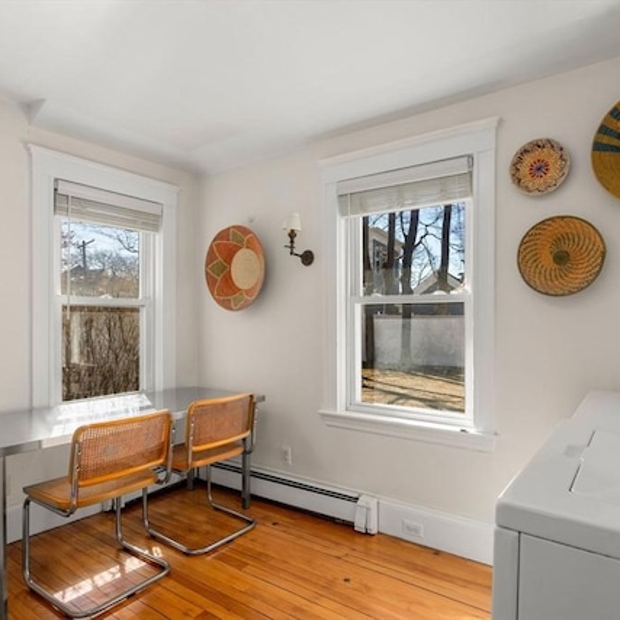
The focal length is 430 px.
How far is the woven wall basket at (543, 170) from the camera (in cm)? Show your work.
Edges: (509, 166), (570, 166)
Real size ≈ 28.4 cm
Size in the image = 570 - 509 = 61 px
Depth = focal length · real size / size in the image = 430 · 28.4 / 61 = 200.2 cm
